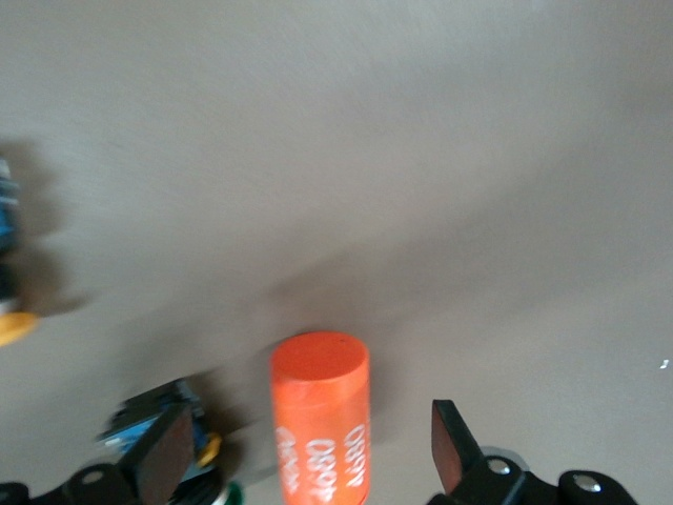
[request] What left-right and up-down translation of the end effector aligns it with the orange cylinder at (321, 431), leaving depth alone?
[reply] Move the gripper 0.2 centimetres to the right and 1.9 centimetres down.
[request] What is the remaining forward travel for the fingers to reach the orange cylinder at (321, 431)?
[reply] The orange cylinder at (321, 431) is 1.8 centimetres ahead.
